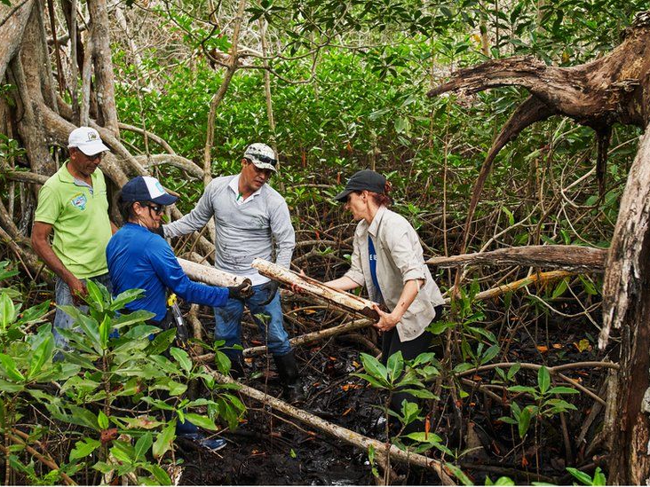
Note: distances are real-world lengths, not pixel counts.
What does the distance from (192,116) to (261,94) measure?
30.4 inches

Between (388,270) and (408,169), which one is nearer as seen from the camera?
(388,270)

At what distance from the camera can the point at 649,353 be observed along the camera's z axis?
96.4 inches

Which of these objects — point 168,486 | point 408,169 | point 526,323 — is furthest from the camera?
point 408,169

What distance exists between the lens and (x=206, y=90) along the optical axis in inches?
321

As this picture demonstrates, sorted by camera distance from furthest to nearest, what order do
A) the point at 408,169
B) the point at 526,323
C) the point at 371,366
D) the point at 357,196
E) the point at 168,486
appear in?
the point at 408,169, the point at 526,323, the point at 357,196, the point at 371,366, the point at 168,486

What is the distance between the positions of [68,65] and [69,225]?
5.68 metres

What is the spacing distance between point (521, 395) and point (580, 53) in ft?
7.30

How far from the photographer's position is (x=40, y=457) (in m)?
2.57

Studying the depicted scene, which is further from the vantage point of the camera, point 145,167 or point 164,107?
point 164,107

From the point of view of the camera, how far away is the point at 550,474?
4036 millimetres

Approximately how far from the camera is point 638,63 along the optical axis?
280cm

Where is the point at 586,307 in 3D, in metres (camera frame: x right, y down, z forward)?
(1.84, 0.45, 5.52)

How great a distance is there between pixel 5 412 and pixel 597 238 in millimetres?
4109

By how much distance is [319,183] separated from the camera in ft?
22.8

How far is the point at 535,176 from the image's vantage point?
5.39 meters

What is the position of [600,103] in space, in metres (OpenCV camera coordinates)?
(1.02, -0.52, 2.90)

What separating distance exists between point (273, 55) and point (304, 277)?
228 centimetres

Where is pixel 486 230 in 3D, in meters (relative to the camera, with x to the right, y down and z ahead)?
(1.13, -0.09, 5.51)

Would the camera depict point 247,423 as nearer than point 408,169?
Yes

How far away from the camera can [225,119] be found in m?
6.89

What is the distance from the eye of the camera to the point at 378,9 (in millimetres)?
5255

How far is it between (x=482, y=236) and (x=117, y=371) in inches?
154
